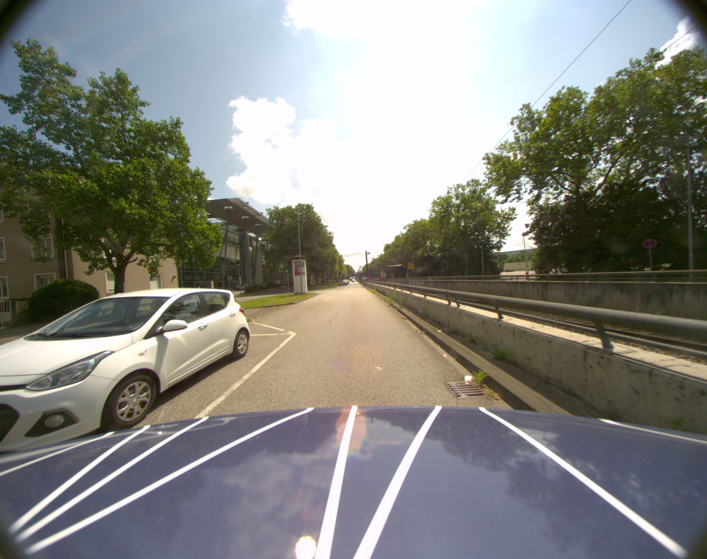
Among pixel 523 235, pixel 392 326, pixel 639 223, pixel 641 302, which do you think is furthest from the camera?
pixel 523 235

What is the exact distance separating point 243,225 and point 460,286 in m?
57.9

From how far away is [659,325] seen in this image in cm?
806

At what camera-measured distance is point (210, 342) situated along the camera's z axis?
4193 millimetres

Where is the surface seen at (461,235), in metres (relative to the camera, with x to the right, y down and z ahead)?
(18.46, -8.09, 42.80)

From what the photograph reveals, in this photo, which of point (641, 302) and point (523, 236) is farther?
point (523, 236)

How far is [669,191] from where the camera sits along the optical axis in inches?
672

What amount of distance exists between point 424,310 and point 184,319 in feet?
21.6

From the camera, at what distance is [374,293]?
24.9m

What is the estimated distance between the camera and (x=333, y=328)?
8558 millimetres

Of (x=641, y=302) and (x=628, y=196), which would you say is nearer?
(x=641, y=302)

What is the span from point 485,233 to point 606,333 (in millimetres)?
36812

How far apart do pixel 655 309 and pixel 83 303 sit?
30463mm

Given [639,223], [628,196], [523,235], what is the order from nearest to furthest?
1. [639,223]
2. [628,196]
3. [523,235]

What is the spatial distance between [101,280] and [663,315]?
34.5 metres

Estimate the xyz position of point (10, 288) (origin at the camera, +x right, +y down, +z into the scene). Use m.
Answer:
(-26.63, 0.46, 19.22)

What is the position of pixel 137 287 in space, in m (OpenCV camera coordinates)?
(-21.53, 0.48, 24.60)

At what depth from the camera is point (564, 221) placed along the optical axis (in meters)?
22.9

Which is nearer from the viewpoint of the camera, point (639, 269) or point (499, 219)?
point (639, 269)

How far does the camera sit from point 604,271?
818 inches

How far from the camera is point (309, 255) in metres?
49.6

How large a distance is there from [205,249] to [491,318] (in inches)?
789

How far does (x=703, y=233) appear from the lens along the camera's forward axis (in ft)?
51.5
